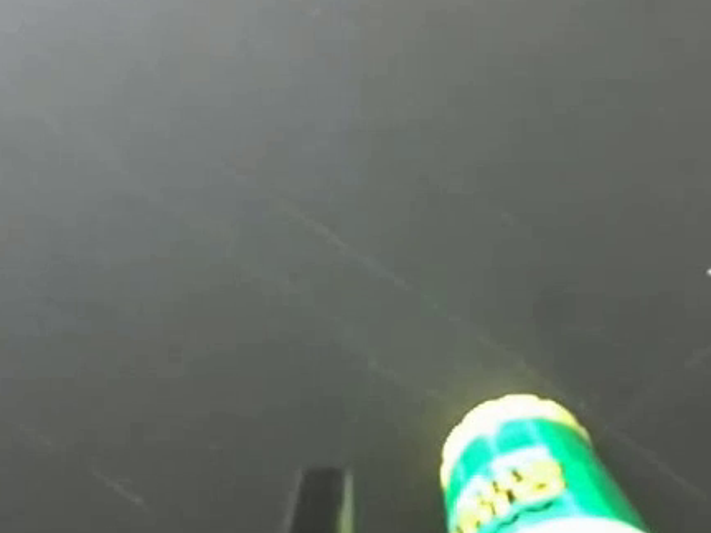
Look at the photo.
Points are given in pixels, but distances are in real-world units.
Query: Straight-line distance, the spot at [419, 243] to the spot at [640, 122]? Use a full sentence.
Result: The spot at [419, 243] and the spot at [640, 122] are 1.8 inches apart.
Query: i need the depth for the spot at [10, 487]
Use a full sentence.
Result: As far as I can tell, the spot at [10, 487] is 9.3 inches from the camera.
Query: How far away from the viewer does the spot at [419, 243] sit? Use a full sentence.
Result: The camera sees the spot at [419, 243] at a depth of 9.0 inches.
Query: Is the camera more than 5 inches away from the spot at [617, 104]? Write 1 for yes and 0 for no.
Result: 1
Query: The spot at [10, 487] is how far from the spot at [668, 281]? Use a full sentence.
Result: The spot at [668, 281] and the spot at [10, 487] are 5.2 inches apart.
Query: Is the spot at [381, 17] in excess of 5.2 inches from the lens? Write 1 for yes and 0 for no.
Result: 1
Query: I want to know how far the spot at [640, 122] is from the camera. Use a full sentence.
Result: The spot at [640, 122] appears at a camera distance of 8.8 inches.
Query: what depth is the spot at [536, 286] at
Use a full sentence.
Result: Seen from the camera, the spot at [536, 286] lies at a depth of 9.0 inches.
